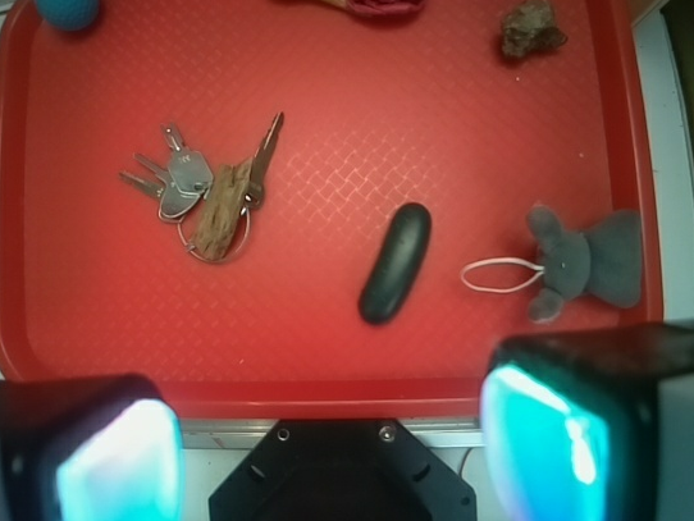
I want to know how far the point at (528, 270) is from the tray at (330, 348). 124 mm
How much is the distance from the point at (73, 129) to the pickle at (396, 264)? 227 mm
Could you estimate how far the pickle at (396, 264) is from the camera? 237 mm
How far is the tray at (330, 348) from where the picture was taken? 251 mm
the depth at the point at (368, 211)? 253 mm
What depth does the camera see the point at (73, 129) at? 263 mm
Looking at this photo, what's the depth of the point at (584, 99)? 251 mm
